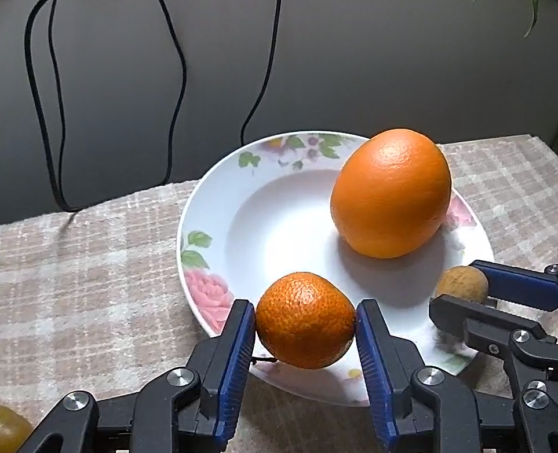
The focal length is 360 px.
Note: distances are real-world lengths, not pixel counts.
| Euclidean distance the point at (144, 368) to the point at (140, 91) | 26 centimetres. |
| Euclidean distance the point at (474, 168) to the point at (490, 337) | 22 centimetres. |
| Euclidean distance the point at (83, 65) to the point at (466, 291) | 35 centimetres. |
